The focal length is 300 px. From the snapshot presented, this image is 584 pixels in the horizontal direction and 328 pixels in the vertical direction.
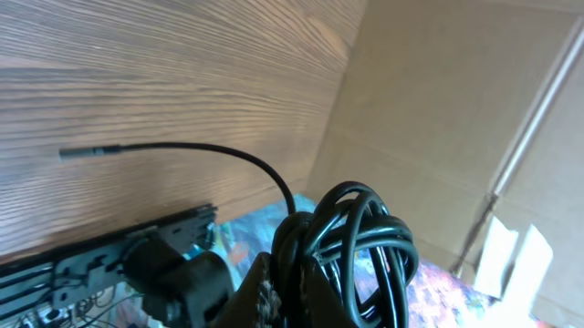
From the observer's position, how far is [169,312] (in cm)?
30.2

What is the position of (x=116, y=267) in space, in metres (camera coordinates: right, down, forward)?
(-0.223, 0.130, 0.371)

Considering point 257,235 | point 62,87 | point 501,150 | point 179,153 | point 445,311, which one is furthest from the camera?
point 257,235

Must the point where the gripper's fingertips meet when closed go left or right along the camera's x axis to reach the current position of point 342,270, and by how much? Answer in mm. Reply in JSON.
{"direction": "right", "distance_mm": 18}

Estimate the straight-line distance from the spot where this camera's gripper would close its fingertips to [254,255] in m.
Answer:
1.009

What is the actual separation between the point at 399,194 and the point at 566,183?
12.88 inches

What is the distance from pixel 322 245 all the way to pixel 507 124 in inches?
27.56

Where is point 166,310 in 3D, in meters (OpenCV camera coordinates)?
(-0.130, 0.150, 0.302)

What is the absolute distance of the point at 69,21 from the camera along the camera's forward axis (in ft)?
0.858

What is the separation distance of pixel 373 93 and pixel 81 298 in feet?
2.317

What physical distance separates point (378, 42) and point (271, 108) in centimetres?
36.5

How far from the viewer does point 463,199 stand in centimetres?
68.7

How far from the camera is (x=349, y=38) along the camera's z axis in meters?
0.740

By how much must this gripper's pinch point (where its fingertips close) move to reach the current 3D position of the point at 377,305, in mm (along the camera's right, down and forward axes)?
(35, 24, 25)

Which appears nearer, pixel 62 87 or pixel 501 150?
pixel 62 87

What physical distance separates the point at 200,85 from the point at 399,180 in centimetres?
54.9

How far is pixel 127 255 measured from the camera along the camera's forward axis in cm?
36.9

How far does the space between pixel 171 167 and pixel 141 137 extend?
0.070m

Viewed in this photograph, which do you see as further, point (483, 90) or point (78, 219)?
point (483, 90)

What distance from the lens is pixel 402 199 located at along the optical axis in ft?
2.485

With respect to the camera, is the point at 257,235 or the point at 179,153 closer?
the point at 179,153

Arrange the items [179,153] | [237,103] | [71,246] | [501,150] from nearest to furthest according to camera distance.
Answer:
1. [71,246]
2. [179,153]
3. [237,103]
4. [501,150]

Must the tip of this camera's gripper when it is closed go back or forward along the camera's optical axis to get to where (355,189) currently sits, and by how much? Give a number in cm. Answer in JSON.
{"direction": "forward", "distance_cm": 2.3}

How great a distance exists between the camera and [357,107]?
0.789m

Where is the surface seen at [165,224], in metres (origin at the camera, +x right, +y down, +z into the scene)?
(-0.184, 0.087, 0.428)

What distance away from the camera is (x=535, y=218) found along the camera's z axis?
622 mm

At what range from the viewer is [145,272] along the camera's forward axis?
1.125ft
